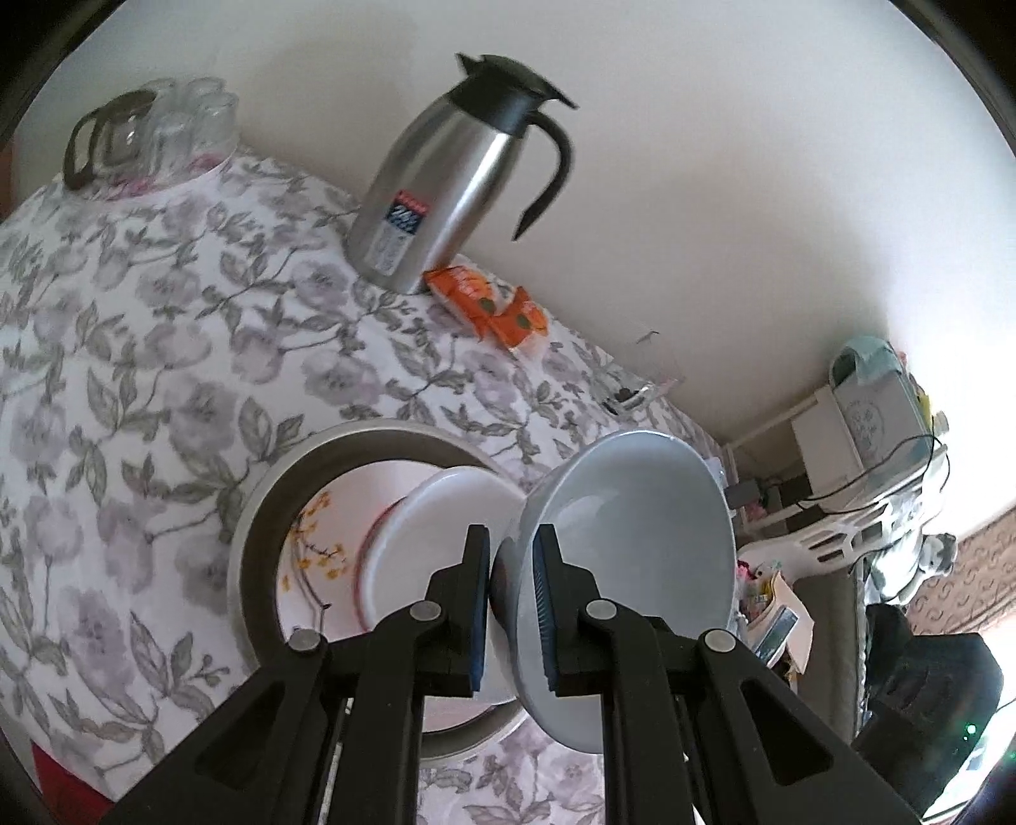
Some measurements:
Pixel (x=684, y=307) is 13.6 cm above the tabletop.
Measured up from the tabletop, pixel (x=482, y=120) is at 20.9 cm.
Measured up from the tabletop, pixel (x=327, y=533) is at 4.1 cm.
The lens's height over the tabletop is 28.9 cm.
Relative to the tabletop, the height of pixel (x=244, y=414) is 0.0 cm.
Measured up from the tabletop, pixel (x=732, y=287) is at 22.2 cm.
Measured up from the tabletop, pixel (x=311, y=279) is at 0.0 cm.
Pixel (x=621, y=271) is 10.9 cm above the tabletop.
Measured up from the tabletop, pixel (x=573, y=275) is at 5.6 cm.
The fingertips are 18.1 cm off the tabletop.
